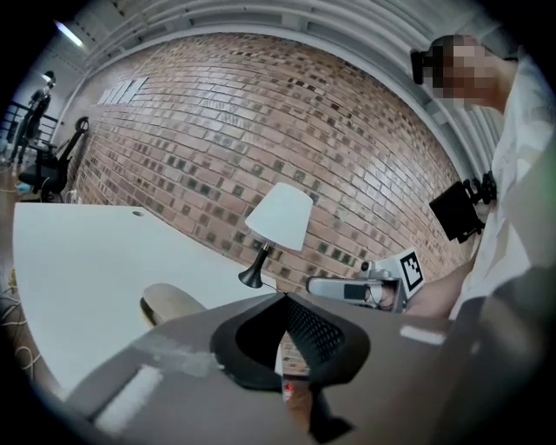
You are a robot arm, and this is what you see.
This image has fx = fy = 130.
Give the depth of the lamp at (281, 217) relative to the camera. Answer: 38.5 centimetres
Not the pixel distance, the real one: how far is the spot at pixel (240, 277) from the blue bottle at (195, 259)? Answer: This image doesn't seem to have a blue bottle in it.
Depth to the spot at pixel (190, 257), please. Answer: 40.7 centimetres
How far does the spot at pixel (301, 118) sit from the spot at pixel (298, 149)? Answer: 18.3 centimetres
